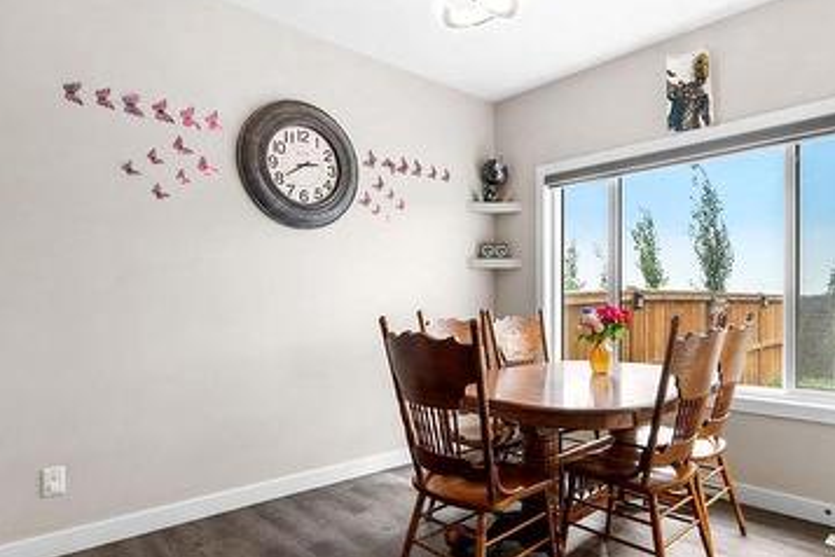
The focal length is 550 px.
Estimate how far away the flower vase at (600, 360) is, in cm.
246.1
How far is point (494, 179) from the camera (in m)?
4.04
